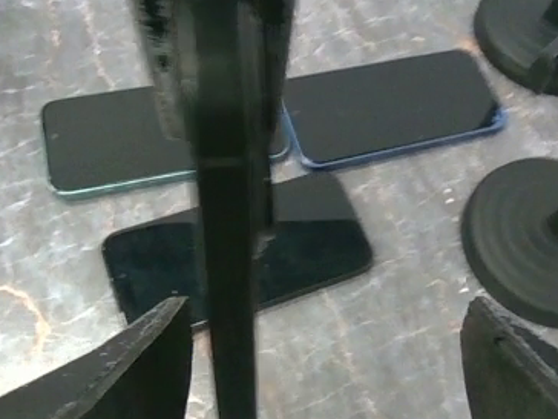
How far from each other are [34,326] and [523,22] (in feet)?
1.25

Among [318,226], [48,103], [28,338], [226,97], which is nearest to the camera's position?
[226,97]

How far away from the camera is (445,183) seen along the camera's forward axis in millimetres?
420

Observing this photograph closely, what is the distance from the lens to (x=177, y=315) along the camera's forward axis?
12.9 centimetres

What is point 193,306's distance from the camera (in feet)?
1.20

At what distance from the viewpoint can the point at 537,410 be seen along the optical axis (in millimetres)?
83

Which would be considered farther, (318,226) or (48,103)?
(48,103)

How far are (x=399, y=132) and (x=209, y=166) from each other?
35.9 centimetres

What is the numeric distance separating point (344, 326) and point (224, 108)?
0.994 ft

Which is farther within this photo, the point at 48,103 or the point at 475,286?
the point at 48,103

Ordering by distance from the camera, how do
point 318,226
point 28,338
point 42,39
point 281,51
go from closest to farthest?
point 281,51
point 28,338
point 318,226
point 42,39

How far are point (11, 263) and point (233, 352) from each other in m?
0.31

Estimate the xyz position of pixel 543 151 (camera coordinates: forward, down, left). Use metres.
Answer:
(0.434, -0.039, -0.178)

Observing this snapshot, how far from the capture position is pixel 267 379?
13.93 inches

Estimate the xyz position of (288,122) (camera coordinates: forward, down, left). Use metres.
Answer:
(0.430, -0.056, -0.008)

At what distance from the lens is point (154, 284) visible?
371 mm

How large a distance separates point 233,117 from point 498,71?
0.43m

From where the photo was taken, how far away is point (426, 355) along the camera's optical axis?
0.36m

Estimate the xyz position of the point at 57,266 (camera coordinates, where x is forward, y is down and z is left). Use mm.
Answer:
(384, 32, 124)

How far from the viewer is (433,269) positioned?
38.8cm

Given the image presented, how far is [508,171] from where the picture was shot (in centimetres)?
40.9

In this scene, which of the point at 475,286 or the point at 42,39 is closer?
the point at 475,286

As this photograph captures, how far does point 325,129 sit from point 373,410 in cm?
17.9
